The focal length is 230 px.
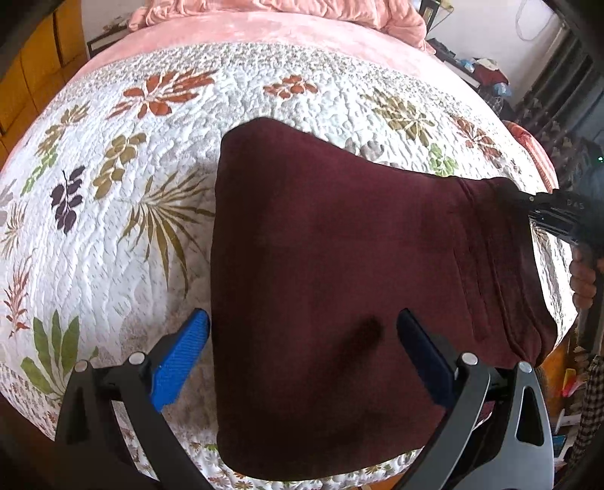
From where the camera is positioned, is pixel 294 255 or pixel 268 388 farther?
pixel 294 255

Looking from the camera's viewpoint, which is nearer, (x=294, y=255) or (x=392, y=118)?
(x=294, y=255)

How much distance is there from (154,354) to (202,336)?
0.115 feet

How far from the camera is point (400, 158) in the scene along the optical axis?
0.847ft

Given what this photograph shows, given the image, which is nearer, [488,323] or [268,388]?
[268,388]

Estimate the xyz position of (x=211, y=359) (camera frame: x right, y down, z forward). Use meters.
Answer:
(-0.064, 0.076, 0.137)

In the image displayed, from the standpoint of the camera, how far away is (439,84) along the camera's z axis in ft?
1.617

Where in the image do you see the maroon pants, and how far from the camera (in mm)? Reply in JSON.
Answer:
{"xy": [325, 287], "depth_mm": 114}

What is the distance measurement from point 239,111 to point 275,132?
13.1cm

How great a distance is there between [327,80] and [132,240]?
14.03 inches

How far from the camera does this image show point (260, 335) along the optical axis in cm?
10.0

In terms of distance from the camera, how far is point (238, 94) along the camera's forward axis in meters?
0.249

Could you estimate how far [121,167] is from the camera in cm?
17.5

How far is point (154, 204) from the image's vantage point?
6.67 inches

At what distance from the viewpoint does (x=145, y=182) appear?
0.573 ft

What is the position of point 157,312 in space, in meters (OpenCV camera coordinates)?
(-0.107, 0.047, 0.141)

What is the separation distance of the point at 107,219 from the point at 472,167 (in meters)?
0.504

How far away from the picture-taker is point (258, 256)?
0.114 m
